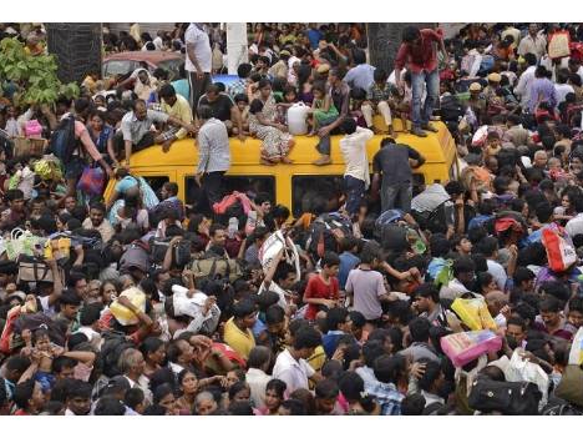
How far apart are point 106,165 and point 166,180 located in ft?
1.89

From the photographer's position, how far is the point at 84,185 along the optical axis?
600 inches

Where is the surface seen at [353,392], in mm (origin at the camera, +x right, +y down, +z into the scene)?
(360, 1011, 10584)

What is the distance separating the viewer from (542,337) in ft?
38.0

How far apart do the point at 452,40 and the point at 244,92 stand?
26.7 feet

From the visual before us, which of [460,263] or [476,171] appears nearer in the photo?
[460,263]

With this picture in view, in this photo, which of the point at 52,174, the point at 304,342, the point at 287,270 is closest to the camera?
the point at 304,342

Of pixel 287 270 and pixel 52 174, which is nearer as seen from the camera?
pixel 287 270

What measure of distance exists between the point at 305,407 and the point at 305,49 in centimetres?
1278

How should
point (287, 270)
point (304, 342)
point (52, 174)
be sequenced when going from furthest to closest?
1. point (52, 174)
2. point (287, 270)
3. point (304, 342)

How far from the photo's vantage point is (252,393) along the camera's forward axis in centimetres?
1091

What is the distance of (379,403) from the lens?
10.8 metres

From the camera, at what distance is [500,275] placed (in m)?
13.1

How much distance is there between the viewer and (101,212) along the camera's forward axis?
1437 centimetres

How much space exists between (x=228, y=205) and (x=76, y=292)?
7.74 ft

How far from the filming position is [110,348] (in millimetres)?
11306

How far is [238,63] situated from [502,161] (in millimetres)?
5473

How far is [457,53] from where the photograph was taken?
75.9ft

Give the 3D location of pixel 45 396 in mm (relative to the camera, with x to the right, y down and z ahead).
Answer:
(-1469, 1056, 10802)

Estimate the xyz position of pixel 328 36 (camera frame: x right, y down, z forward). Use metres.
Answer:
(0.49, -2.42, 24.07)

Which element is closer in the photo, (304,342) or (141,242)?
(304,342)

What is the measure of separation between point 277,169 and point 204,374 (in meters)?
3.74

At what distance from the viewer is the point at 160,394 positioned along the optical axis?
418 inches
